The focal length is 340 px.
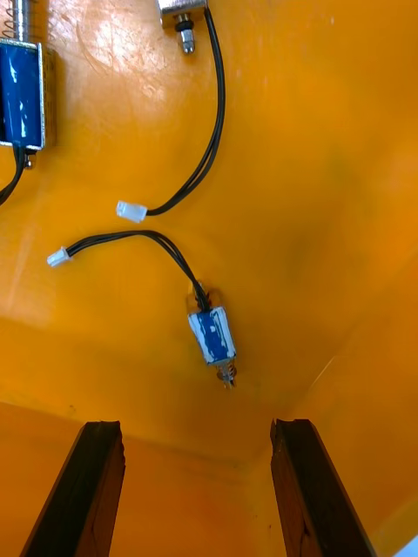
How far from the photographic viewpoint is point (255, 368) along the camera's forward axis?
0.560 feet

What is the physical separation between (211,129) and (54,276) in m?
0.09

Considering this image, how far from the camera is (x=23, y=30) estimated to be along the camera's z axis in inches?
3.94

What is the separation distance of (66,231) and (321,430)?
0.483 ft

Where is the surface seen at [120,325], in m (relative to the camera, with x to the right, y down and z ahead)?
(-0.036, 0.025, 0.156)

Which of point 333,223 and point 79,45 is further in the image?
point 333,223

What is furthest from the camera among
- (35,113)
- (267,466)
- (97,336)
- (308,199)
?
(267,466)

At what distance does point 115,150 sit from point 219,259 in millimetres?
59

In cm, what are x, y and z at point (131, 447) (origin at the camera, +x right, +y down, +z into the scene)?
(-3.8, 9.6, 18.4)

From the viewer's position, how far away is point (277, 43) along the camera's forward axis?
113 mm

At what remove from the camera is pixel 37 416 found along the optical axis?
0.569 ft

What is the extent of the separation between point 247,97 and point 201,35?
2.5 centimetres

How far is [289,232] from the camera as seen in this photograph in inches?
5.56

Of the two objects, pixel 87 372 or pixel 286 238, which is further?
pixel 87 372

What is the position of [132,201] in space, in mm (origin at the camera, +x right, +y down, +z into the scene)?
(-26, -27, 132)

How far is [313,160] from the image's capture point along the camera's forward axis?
130mm

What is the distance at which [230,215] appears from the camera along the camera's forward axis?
13.7 cm

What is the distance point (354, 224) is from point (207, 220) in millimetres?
61

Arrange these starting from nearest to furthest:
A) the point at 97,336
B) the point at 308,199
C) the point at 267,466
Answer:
the point at 308,199, the point at 97,336, the point at 267,466

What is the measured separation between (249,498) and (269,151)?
180 mm

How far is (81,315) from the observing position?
0.499 feet

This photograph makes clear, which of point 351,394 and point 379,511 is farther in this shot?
point 351,394

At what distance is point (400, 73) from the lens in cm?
11.9
